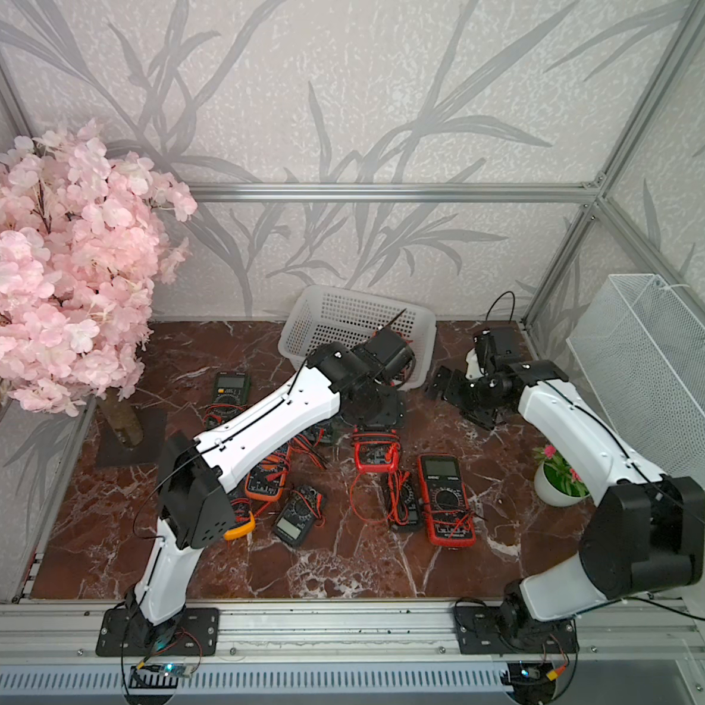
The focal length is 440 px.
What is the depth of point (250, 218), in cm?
103.6
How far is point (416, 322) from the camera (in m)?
1.135
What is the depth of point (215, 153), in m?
0.919
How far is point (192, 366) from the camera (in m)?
1.135
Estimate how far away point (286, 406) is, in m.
0.530
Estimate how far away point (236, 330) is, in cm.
122.2
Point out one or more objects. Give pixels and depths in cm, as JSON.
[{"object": "tree trunk base plate", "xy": [151, 447], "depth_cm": 97.7}]
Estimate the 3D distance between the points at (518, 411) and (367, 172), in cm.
60.6
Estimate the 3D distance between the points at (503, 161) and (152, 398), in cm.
96.2
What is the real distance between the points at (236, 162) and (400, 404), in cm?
61.5
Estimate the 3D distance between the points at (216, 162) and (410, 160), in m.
0.413
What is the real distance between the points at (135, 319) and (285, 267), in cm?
55.6
